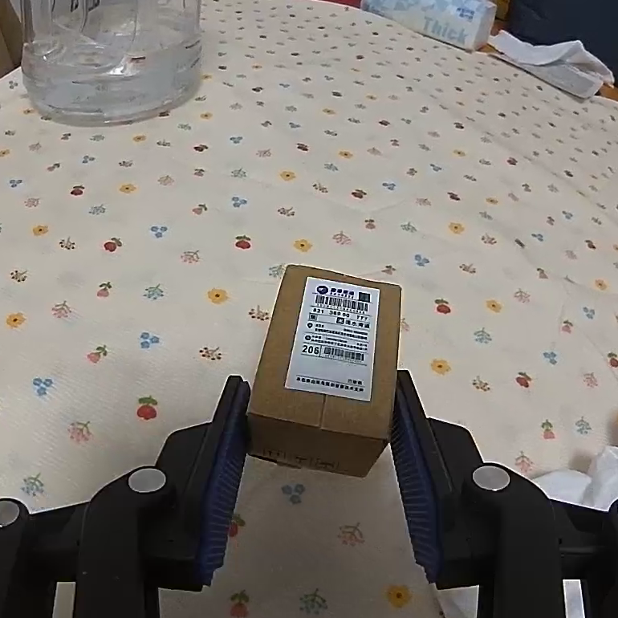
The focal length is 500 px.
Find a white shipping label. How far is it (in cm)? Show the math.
Pixel: (331, 359)
Endpoints: (296, 332), (374, 345)
Apparent size = sqrt((374 - 296)^2 + (345 - 332)^2) = 79 px
Actual size: about 1.9 cm
Distance from the camera = focal length * actual size / apparent size = 500 * 1.9 / 79 = 12.0 cm
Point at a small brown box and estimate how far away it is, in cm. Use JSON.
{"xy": [317, 424], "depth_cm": 10.0}
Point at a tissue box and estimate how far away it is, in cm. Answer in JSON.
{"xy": [437, 8], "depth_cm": 45.5}
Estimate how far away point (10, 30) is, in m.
0.392
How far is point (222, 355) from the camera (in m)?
0.168
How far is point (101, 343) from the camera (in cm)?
16.1
